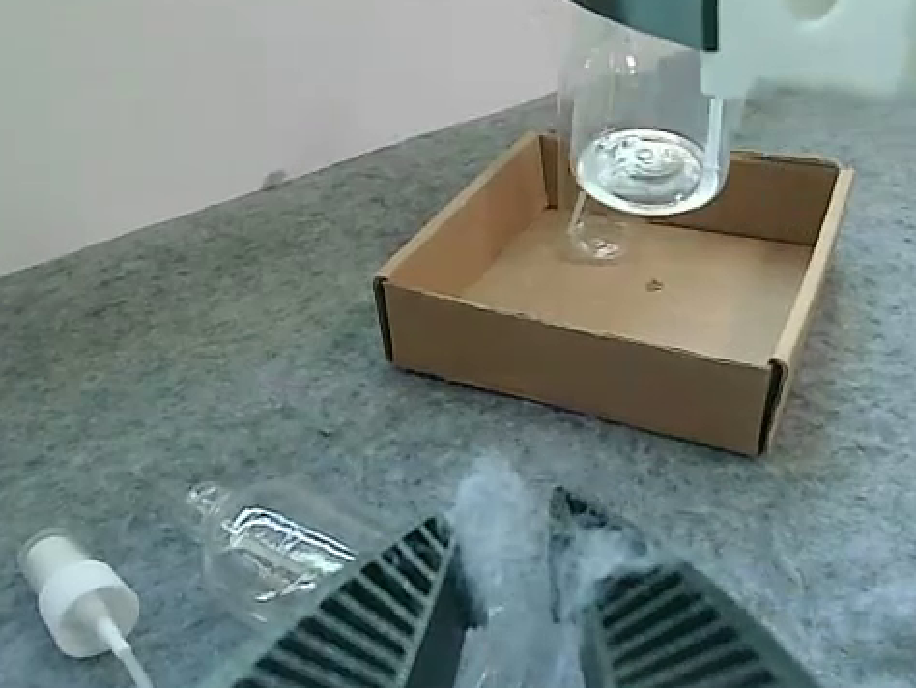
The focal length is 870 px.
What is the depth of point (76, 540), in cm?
28.5
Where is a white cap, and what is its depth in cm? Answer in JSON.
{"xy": [78, 588], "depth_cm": 24.3}
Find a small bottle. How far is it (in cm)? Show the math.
Position in the image: (271, 536)
Endpoints: (206, 579), (318, 493)
Size in pixels = √((318 - 206)² + (579 - 493)²) = 141 px
Physical size ≈ 4.4 cm
Depth = focal length · physical size / size in pixels = 870 · 4.4 / 141 = 27.1 cm
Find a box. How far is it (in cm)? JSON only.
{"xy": [619, 362], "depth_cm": 29.8}
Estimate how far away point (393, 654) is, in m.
0.104
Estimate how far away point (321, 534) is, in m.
0.281
